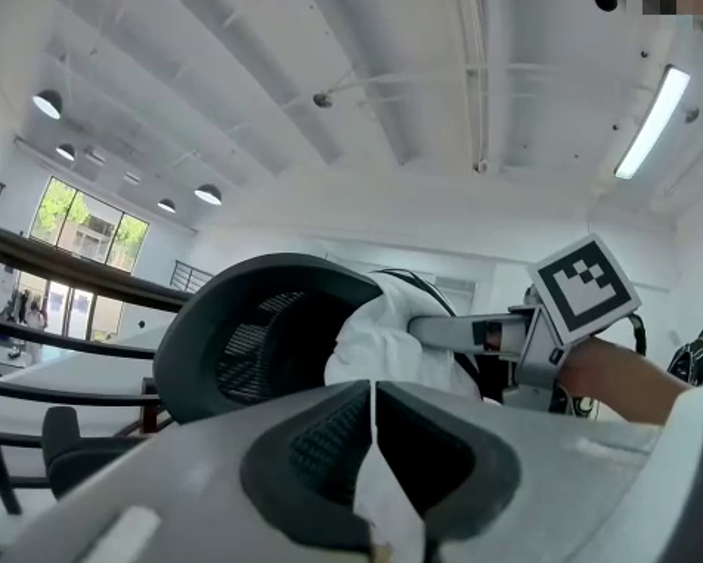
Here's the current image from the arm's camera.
Could you estimate how far the spot at (x=418, y=231) is from the camera in metres? Number only. 2.89
Which is more close to camera, the spot at (x=547, y=379) or the spot at (x=431, y=99)? spot at (x=547, y=379)
Find the distance between the spot at (x=253, y=222) and the camera. Answer in metres. Number only. 4.50
